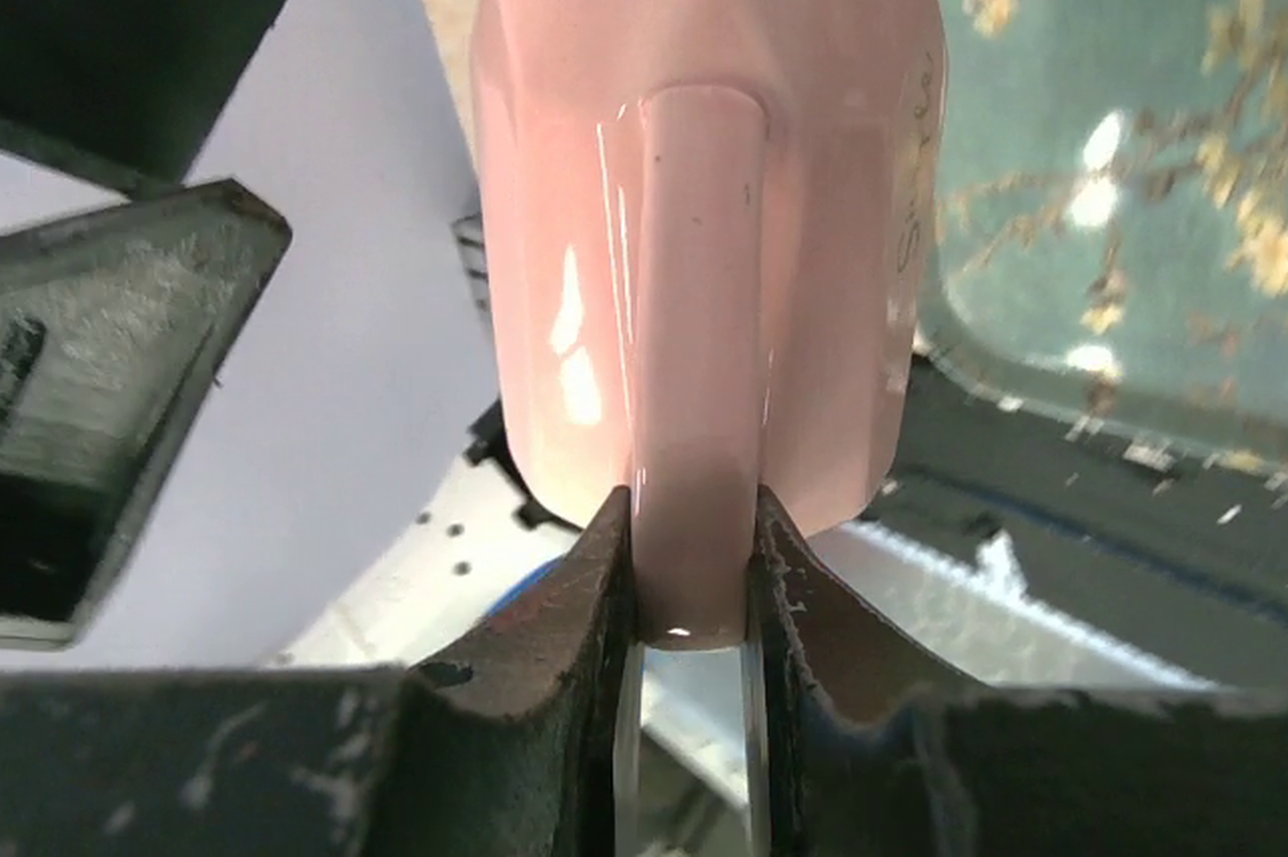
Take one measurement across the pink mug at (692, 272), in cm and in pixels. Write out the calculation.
Real size ≈ 7.4 cm
Opposite edges: (489, 272), (920, 272)
Apparent size = 920 - 489 = 431 px
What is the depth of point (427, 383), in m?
0.746
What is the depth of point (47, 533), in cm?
14.1
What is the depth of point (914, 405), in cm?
43.1
